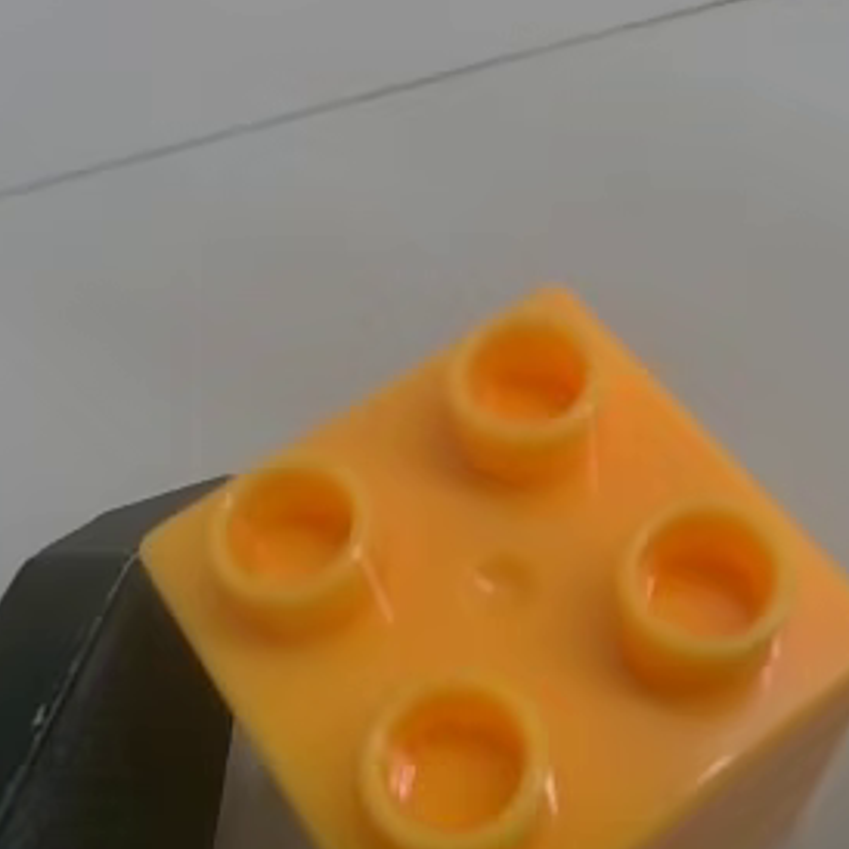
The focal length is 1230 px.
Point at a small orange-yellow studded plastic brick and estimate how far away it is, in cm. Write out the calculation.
Position in the image: (537, 664)
Edges: (299, 817), (737, 467)
Apparent size = √((737 − 299)² + (817 − 467)²) = 561 px
True size ≈ 3.4 cm
Distance from the camera = focal length × true size / apparent size = 1230 × 3.4 / 561 = 7.5 cm
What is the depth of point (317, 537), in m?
0.08
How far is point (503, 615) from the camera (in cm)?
7.5
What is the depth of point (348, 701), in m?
0.07
